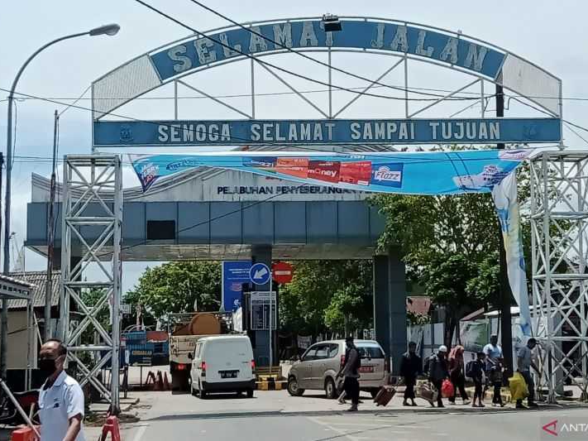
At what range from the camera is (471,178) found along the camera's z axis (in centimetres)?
2238

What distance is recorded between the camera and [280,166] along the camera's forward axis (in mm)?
22006

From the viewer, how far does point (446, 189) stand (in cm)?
2244

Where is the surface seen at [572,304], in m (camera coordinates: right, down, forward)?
(7.08, 2.12, 22.21)

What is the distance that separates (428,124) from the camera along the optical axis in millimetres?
21959

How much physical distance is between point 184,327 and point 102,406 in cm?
985

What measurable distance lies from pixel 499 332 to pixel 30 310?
59.3 feet

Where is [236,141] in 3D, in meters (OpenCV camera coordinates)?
(-1.44, -1.97, 21.80)

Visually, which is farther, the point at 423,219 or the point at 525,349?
the point at 423,219

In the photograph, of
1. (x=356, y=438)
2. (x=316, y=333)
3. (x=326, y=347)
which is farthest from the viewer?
(x=316, y=333)

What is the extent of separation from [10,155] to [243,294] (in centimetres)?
1579

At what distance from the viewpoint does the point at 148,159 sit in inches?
845

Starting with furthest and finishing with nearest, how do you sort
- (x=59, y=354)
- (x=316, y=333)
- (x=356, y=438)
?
(x=316, y=333), (x=356, y=438), (x=59, y=354)

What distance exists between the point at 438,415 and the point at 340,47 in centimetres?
897

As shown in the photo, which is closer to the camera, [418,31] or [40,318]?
[418,31]

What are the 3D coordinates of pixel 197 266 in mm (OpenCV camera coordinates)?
(-8583, 4109, 77991)

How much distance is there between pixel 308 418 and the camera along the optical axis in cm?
1897

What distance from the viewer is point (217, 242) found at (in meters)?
34.5

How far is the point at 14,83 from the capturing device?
20836 mm

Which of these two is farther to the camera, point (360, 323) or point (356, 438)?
point (360, 323)

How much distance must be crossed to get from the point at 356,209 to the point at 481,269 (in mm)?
6238

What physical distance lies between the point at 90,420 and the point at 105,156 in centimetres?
617

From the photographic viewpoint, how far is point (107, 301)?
2137cm
